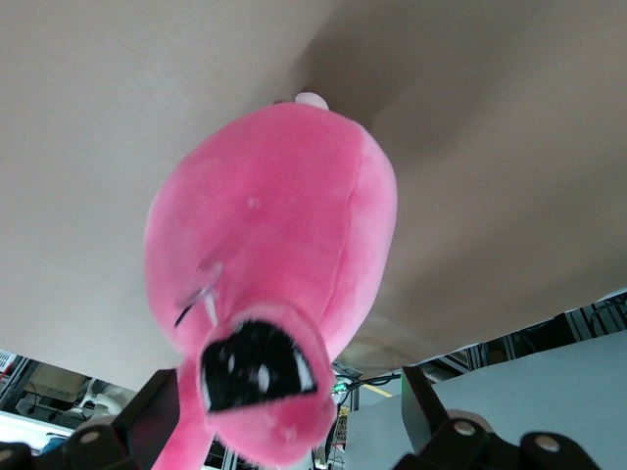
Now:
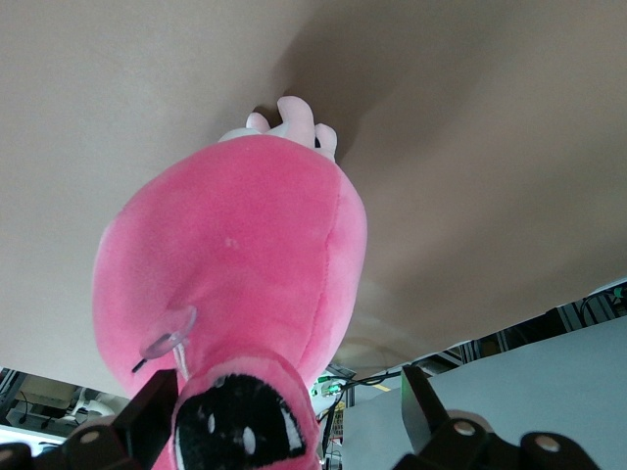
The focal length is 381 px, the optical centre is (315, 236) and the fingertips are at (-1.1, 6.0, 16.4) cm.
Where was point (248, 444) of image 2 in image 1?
[262, 382]
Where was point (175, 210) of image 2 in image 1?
[205, 176]
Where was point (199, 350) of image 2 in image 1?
[226, 302]
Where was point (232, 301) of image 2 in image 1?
[255, 258]
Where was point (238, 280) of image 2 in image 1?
[261, 238]
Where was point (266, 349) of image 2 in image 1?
[285, 299]
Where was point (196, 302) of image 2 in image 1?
[223, 259]
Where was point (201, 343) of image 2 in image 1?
[228, 296]
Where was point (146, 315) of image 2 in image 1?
[182, 274]
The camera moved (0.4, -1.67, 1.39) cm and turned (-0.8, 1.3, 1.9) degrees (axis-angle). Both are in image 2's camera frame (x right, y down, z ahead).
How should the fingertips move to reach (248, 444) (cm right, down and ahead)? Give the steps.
In image 1: (262, 382)
Lens distortion: small
Corrected for the turn = (262, 382) rotated by (0.8, -1.3, -1.9) degrees = (258, 378)
Disparity in y = 378 - 444 = -66 px
Pixels from centre = 378 - 236 = 142 px
Depth = (focal length * move down - pixels from centre * move ahead) / disparity = (381 * (-1.67) - 142 * 1.39) / (-66) = (-636.27 - 197.38) / (-66) = -833.65 / (-66) = 12.6 cm
Right of the camera = (x - centre x) * depth / focal length = (248 - 315) * 12.6 / 381 = -2.2 cm
Down from the camera = (y - centre y) * depth / focal length = (444 - 236) * 12.6 / 381 = 6.9 cm
From the fingertips = (right, down, depth) - fingertips = (-2.2, 6.9, 12.6) - (-1.1, 6.0, 16.4) = (-1.1, 0.9, -3.8) cm
Between the fingers? maybe
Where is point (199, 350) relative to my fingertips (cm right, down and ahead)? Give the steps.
In image 1: (226, 302)
Lens distortion: small
Corrected for the turn = (226, 302) rotated by (0.8, -1.3, -1.9) degrees = (219, 300)
Disparity in y = 300 - 350 = -50 px
Pixels from centre = 300 - 236 = 64 px
Depth = (focal length * move down - pixels from centre * move ahead) / disparity = (381 * (-1.67) - 64 * 1.39) / (-50) = (-636.27 - 88.96) / (-50) = -725.23 / (-50) = 14.5 cm
Right of the camera = (x - centre x) * depth / focal length = (199 - 315) * 14.5 / 381 = -4.4 cm
Down from the camera = (y - centre y) * depth / focal length = (350 - 236) * 14.5 / 381 = 4.3 cm
From the fingertips = (right, down, depth) - fingertips = (-4.4, 4.3, 14.5) - (-1.1, 6.0, 16.4) = (-3.3, -1.7, -1.9) cm
Between the fingers? no
